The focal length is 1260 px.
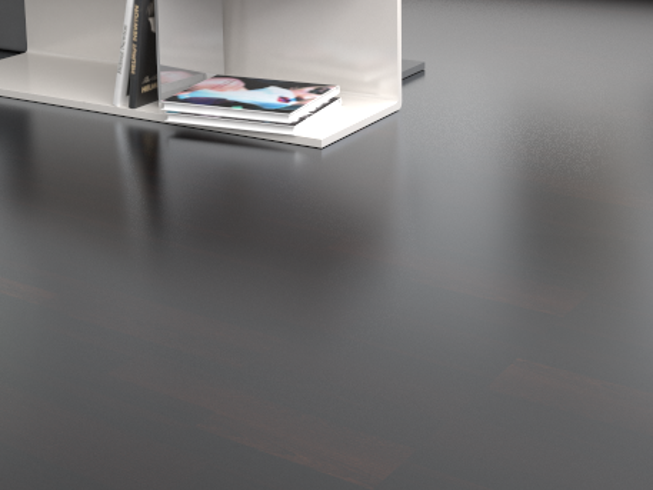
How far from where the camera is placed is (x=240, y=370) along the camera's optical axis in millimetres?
1418

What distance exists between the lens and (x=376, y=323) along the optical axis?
1525 millimetres

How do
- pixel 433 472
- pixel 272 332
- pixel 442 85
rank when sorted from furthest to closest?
pixel 442 85 → pixel 272 332 → pixel 433 472

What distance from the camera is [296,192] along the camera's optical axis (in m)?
1.97

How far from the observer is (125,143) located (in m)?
2.23

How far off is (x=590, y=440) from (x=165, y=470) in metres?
0.41

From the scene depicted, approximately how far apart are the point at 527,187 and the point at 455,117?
411mm

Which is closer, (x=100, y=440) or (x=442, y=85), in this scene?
(x=100, y=440)

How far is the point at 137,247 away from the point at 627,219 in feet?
2.29

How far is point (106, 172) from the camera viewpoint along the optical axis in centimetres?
207

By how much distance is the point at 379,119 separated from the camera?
2346 mm

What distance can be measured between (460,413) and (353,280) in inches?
14.0

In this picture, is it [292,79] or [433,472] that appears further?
[292,79]

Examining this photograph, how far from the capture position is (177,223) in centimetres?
185

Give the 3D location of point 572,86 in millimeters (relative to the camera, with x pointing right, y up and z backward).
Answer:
(500, 320, -2563)

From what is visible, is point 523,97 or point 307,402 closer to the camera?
point 307,402

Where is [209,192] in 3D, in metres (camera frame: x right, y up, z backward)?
(-0.18, 0.08, -1.97)

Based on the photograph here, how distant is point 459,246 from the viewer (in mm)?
1751

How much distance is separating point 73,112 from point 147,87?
160 millimetres

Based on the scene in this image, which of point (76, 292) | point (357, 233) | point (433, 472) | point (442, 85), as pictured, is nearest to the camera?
point (433, 472)

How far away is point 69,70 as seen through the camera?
2.69 meters

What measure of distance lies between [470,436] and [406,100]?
1276 millimetres

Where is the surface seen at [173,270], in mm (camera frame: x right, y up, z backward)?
(-201, -33, -1681)
